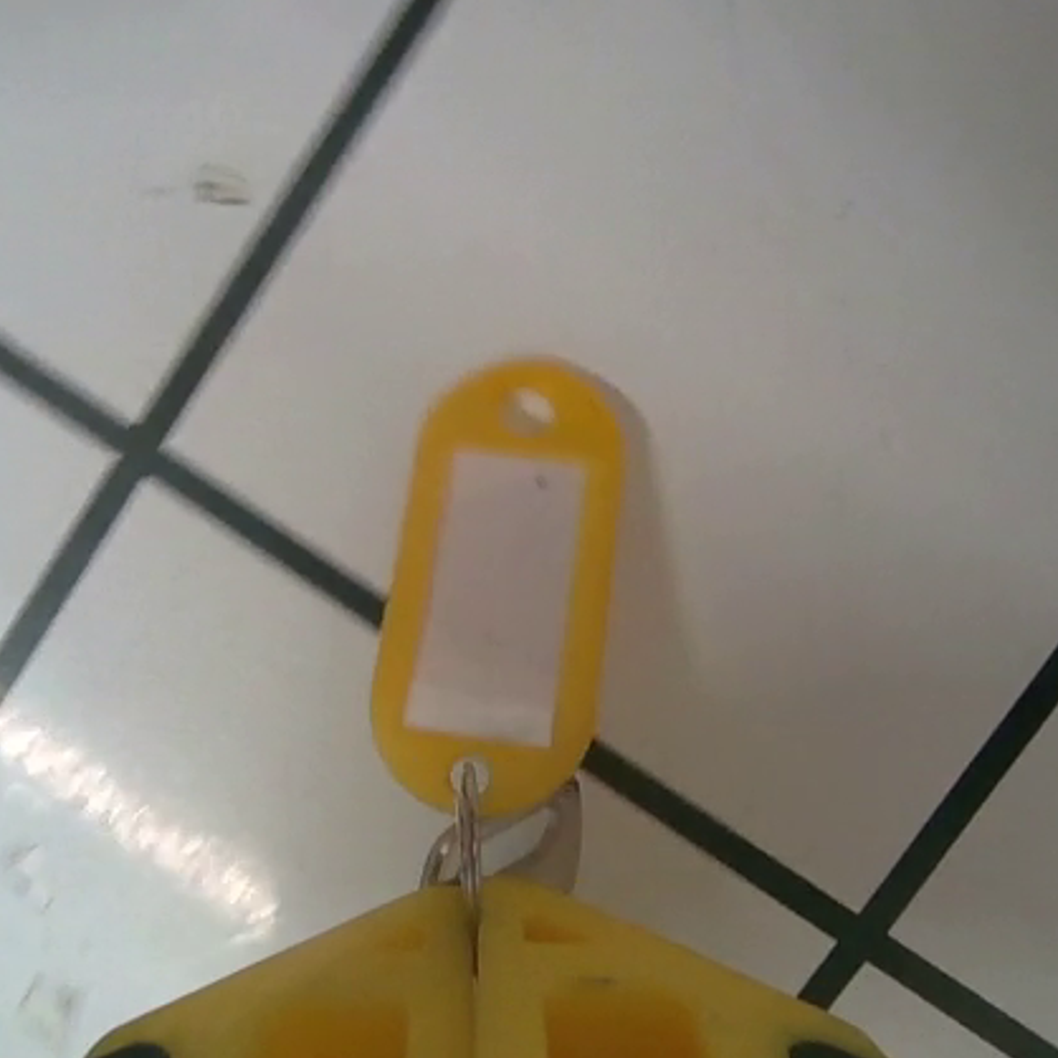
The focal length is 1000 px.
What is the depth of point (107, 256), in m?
0.11
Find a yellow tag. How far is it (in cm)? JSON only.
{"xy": [507, 547], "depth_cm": 10.6}
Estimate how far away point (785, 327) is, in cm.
11.0
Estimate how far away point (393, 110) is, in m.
0.11
